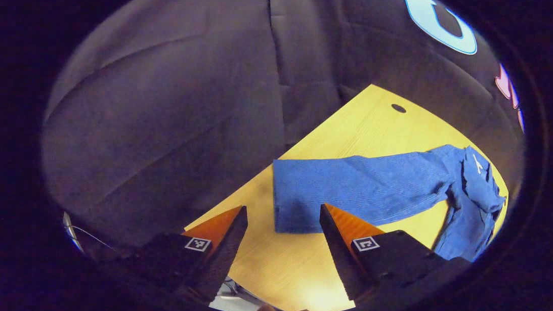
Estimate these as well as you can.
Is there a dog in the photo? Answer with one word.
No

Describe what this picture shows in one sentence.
A fisheye view from a gripper with two orange and black fingers shows a piece of blue fabric, possibly clothing, lying on a light wooden table with dark cloth behind it.

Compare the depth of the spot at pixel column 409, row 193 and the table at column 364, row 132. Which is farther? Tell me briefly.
The table at column 364, row 132 is farther.

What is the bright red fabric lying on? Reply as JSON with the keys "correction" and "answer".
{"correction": "The fabric is blue, not bright red.", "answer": "a light yellowish wooden table"}

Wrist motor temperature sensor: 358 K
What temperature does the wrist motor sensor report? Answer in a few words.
358 K

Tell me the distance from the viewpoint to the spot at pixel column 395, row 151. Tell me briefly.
273 millimetres from the camera.

